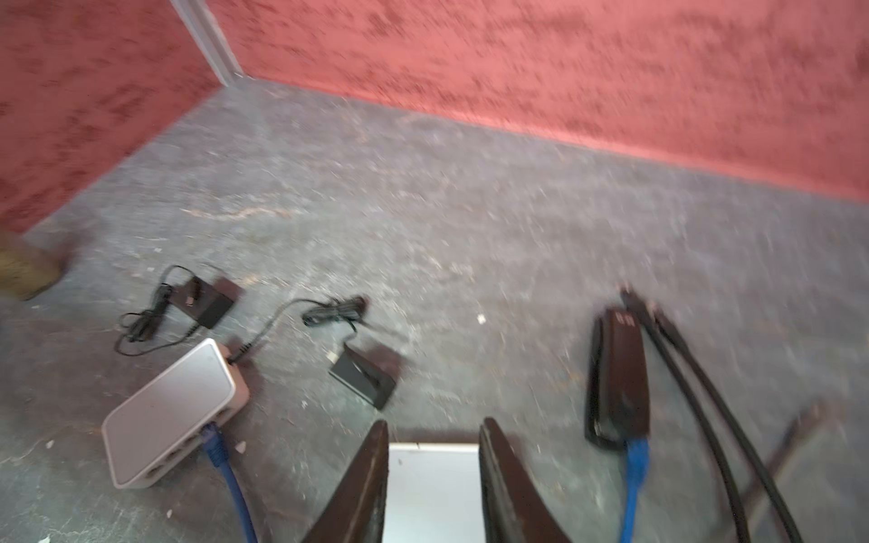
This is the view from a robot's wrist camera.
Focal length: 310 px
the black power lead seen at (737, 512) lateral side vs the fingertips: Right.
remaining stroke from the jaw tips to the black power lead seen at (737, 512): 4.9 centimetres.
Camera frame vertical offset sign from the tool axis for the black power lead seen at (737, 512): Down.
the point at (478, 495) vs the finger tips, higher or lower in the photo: Lower.
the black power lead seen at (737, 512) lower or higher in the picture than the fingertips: Lower.
